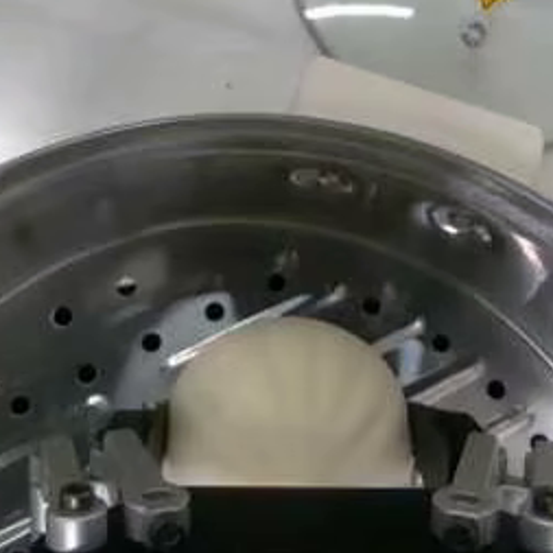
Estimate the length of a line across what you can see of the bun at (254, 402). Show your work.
Real span ≈ 8.0 cm
Endpoints: (169, 402), (405, 402)
Span in pixels = 405 - 169 = 236 px
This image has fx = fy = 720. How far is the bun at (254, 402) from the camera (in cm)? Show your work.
Depth = focal length · real span / span in pixels = 720 · 8.0 / 236 = 24.4 cm
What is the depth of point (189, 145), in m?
0.20
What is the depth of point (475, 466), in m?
0.17
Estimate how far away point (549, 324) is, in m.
0.23
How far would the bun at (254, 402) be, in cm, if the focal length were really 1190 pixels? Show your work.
Depth = focal length · real span / span in pixels = 1190 · 8.0 / 236 = 40.3 cm
